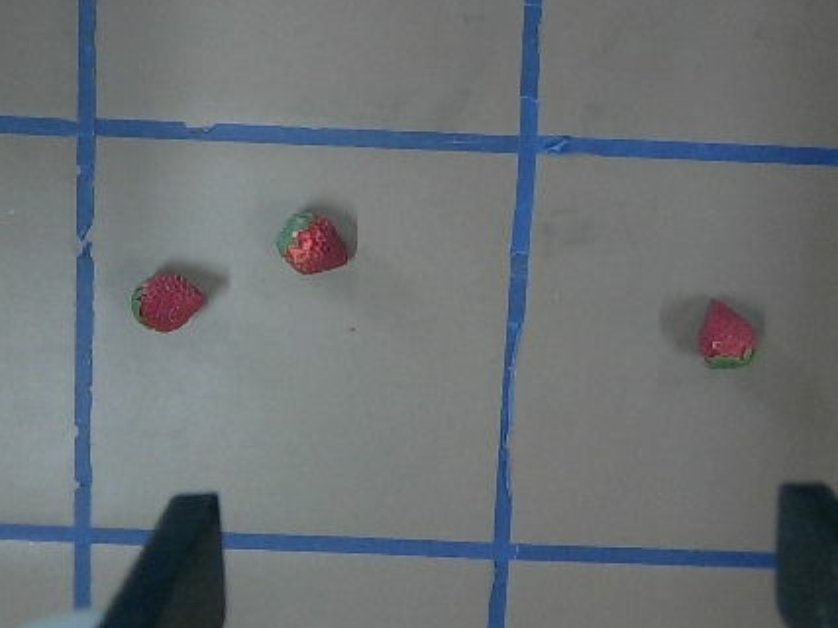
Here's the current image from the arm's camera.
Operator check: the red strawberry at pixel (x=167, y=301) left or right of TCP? Left
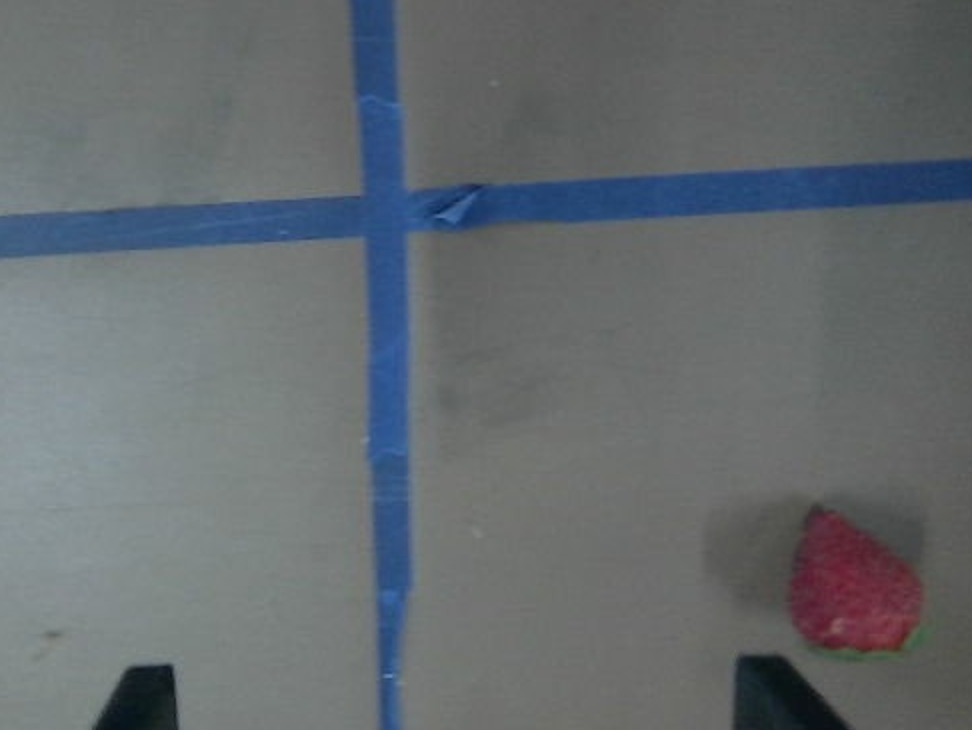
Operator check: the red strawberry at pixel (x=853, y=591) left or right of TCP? Right
